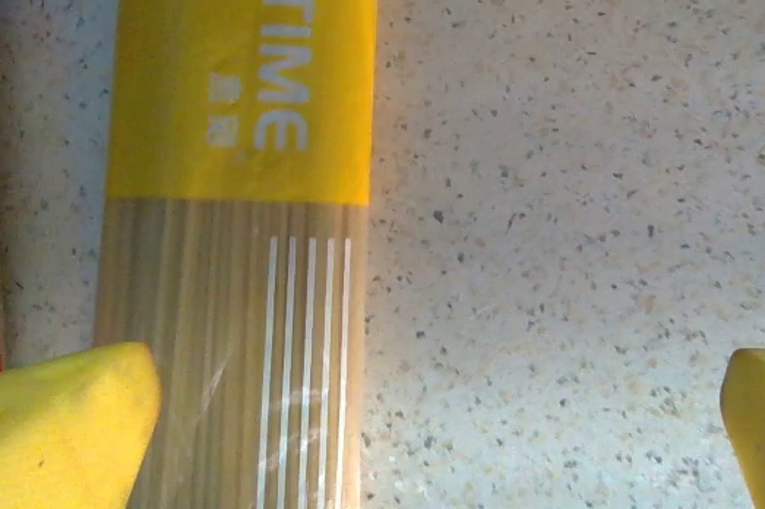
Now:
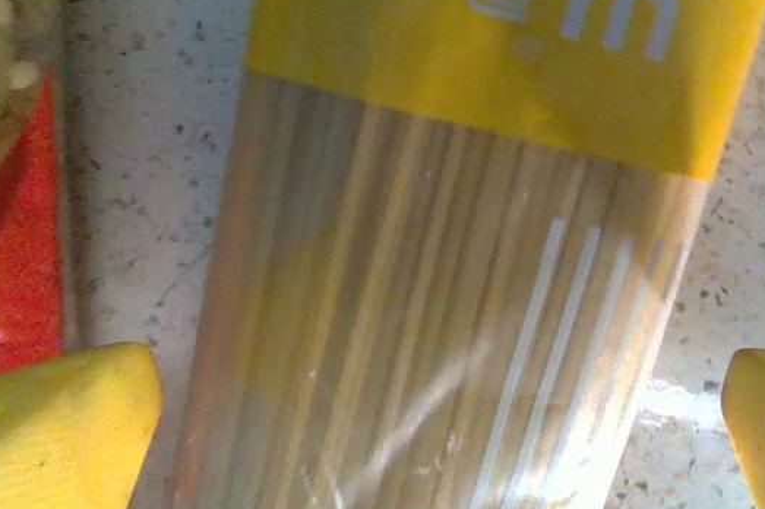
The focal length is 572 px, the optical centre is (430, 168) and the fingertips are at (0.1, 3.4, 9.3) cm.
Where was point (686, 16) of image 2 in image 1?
[312, 128]
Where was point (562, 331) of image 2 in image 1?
[289, 296]
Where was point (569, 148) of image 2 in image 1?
[273, 199]
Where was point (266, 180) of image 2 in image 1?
[121, 254]
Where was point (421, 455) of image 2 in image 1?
[228, 391]
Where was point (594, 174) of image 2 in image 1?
[289, 210]
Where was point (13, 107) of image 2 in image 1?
out of view
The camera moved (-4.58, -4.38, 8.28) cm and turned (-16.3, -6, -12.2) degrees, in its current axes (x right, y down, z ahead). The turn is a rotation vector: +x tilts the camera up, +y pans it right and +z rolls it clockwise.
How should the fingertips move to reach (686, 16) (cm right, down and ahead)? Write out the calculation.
Same point in image 1: (312, 128)
Lens distortion: small
Corrected for the turn = (312, 128) rotated by (16.3, 6, 12.2) degrees = (397, -60)
Parallax in x = 397 - 686 = -289 px
Pixels from centre = 397 - 430 = -33 px
Depth = (focal length * move right - pixels from centre * move ahead) / parallax = (572 * (-4.58) - (-33) * 8.28) / (-289) = (-2619.76 - (-273.24)) / (-289) = -2346.52 / (-289) = 8.1 cm
Right of the camera = (x - centre x) * depth / focal length = (686 - 430) * 8.1 / 572 = 3.6 cm
Down from the camera = (y - centre y) * depth / focal length = (16 - 168) * 8.1 / 572 = -2.2 cm
Offset = (right, down, depth) - fingertips = (3.6, -2.2, 8.1) - (0.1, 3.4, 9.3) = (3.5, -5.6, -1.2) cm
Would the fingertips close on that exact spot? no
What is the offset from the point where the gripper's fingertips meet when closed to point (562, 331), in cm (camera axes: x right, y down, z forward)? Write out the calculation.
Same point in image 1: (289, 296)
Lens distortion: small
Corrected for the turn = (289, 296) rotated by (16.3, 6, 12.2) degrees = (347, 106)
Parallax in y = 106 - 331 = -225 px
Pixels from centre = 106 - 168 = -62 px
Depth = (focal length * move down - pixels from centre * move ahead) / parallax = (572 * (-4.38) - (-62) * 8.28) / (-225) = (-2505.36 - (-513.36)) / (-225) = -1992 / (-225) = 8.9 cm
Right of the camera = (x - centre x) * depth / focal length = (562 - 430) * 8.9 / 572 = 2.1 cm
Down from the camera = (y - centre y) * depth / focal length = (331 - 168) * 8.9 / 572 = 2.5 cm
Offset = (right, down, depth) - fingertips = (2.1, 2.5, 8.9) - (0.1, 3.4, 9.3) = (2.0, -0.9, -0.4) cm
Would the fingertips close on that exact spot? yes
